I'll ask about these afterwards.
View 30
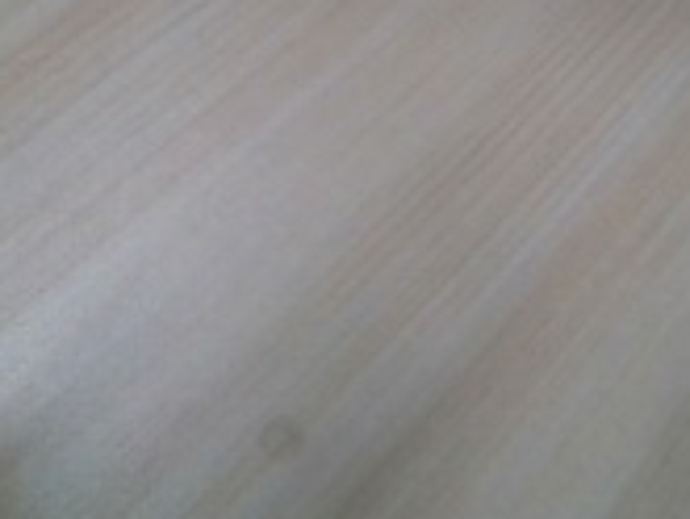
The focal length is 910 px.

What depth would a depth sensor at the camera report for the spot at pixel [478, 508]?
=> around 13.4 cm
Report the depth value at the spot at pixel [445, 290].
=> around 14.7 cm
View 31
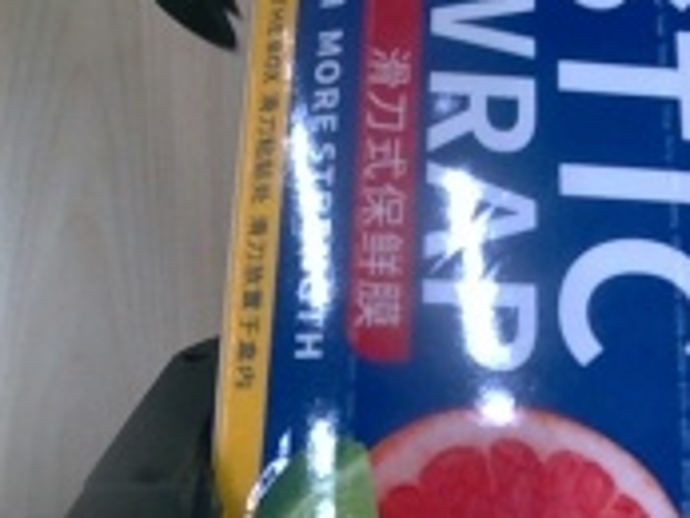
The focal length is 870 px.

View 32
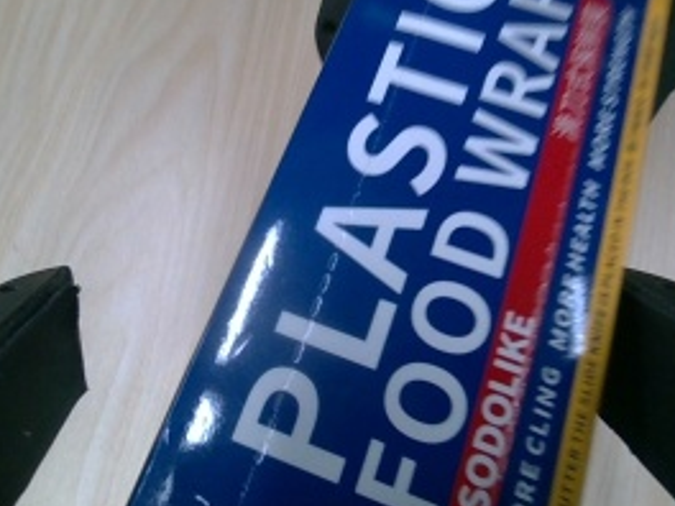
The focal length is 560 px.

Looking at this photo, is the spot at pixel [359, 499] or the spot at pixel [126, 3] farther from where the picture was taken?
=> the spot at pixel [126, 3]
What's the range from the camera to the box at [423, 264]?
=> around 7.9 cm
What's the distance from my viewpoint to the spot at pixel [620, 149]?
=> around 8.8 cm
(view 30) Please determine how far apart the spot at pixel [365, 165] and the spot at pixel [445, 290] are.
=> around 2.5 cm
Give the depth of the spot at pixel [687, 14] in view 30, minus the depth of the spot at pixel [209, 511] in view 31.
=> 12.3 cm
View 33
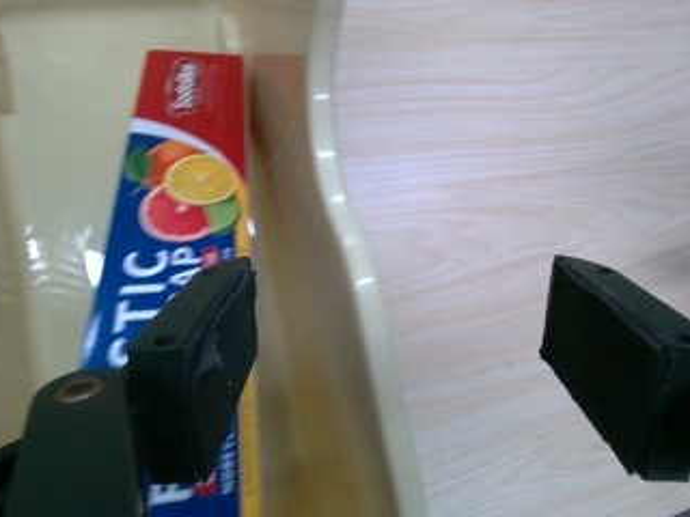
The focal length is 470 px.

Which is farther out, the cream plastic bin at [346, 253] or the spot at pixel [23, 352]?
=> the spot at pixel [23, 352]
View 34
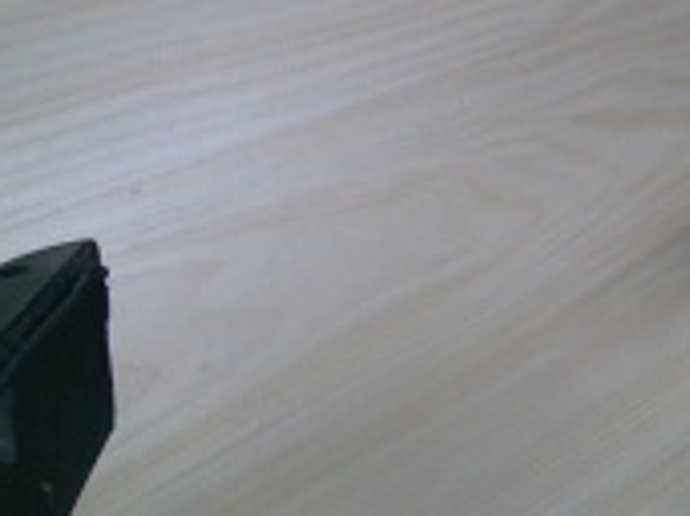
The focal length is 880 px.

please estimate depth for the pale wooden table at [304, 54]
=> around 28.3 cm
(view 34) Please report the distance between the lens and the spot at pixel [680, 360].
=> around 31.5 cm
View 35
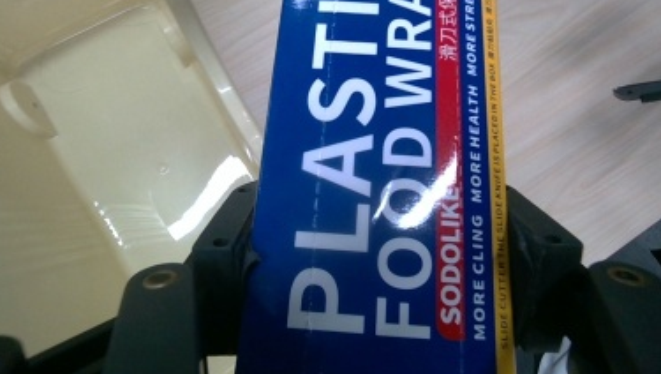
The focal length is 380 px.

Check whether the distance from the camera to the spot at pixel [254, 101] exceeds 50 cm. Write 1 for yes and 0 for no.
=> 0
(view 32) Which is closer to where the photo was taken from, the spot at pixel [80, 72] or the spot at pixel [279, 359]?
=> the spot at pixel [279, 359]
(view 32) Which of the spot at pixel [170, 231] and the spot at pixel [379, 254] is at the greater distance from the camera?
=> the spot at pixel [170, 231]
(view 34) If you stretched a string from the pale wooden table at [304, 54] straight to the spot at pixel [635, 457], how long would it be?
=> around 17.6 cm
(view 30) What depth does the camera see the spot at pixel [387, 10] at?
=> around 16.6 cm
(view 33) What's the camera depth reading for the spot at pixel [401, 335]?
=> around 32.3 cm
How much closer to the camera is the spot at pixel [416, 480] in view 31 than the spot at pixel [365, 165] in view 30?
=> 9.0 cm
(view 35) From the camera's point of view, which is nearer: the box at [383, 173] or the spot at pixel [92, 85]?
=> the box at [383, 173]
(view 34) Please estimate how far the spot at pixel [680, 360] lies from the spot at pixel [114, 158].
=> around 20.8 cm
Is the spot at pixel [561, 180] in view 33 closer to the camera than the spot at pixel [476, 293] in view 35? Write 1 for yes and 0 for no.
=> 0
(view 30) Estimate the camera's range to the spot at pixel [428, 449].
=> around 13.5 cm
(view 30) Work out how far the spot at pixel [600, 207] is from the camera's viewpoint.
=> around 16.2 cm
